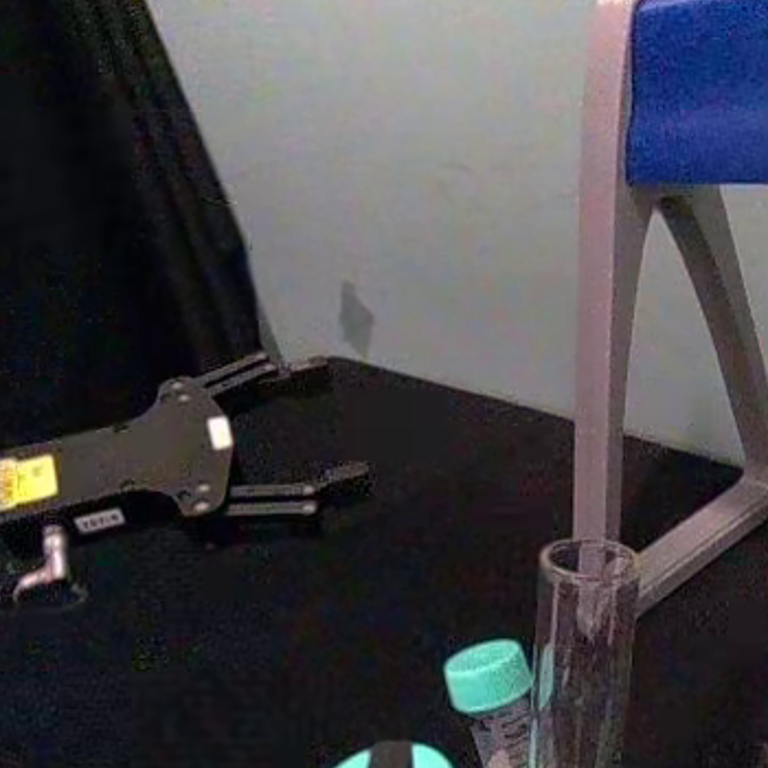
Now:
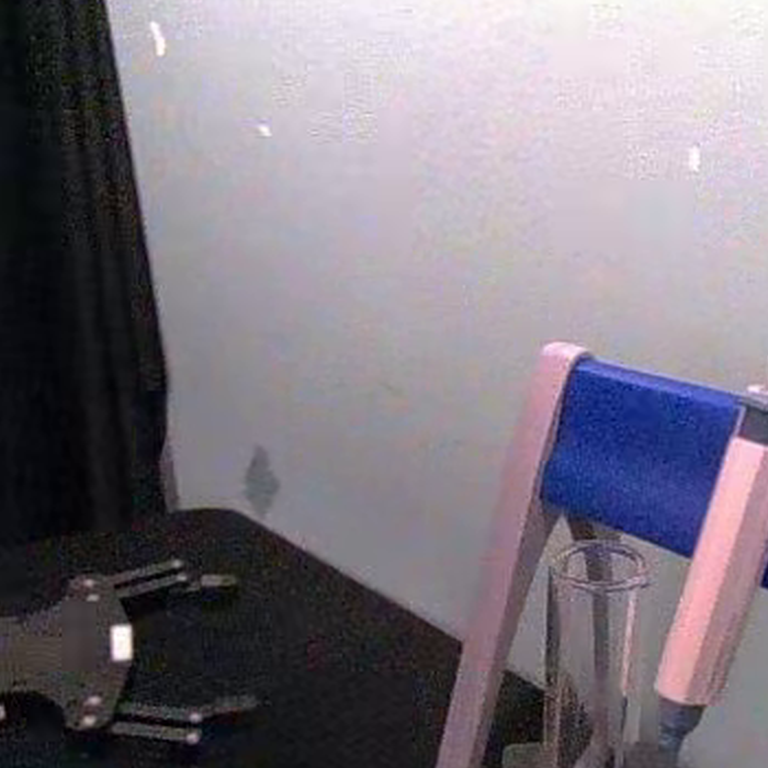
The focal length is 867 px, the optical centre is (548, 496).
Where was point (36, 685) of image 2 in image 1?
[145, 483]
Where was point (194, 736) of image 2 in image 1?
[310, 507]
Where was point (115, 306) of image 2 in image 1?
[170, 171]
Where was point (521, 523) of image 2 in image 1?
[610, 224]
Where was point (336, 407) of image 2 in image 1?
[405, 208]
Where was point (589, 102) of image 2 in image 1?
out of view
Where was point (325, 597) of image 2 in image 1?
[437, 411]
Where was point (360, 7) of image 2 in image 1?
out of view
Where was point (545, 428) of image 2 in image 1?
[614, 93]
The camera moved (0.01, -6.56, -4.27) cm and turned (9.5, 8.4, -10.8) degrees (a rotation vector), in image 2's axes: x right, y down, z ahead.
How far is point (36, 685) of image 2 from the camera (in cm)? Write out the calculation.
Same point in image 1: (145, 483)
Lens distortion: small
Without the rotation = (145, 483) rotated by (-9.5, -8.4, 10.8) degrees = (-27, 537)
Disparity in y = 537 - 685 = -148 px
Pixels from centre = 537 - 496 = 41 px
Depth = (focal length · move down - pixels from centre · move ahead) / disparity = (867 · (-6.56) - 41 · (-4.27)) / (-148) = (-5687.52 - (-175.07)) / (-148) = -5512.45 / (-148) = 37.2 cm
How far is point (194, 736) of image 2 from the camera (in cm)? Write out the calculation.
Same point in image 1: (310, 507)
Lens distortion: small
Without the rotation = (310, 507) rotated by (-9.5, -8.4, 10.8) degrees = (151, 596)
Disparity in y = 596 - 736 = -140 px
Pixels from centre = 596 - 496 = 100 px
Depth = (focal length · move down - pixels from centre · move ahead) / disparity = (867 · (-6.56) - 100 · (-4.27)) / (-140) = (-5687.52 - (-427)) / (-140) = -5260.52 / (-140) = 37.6 cm
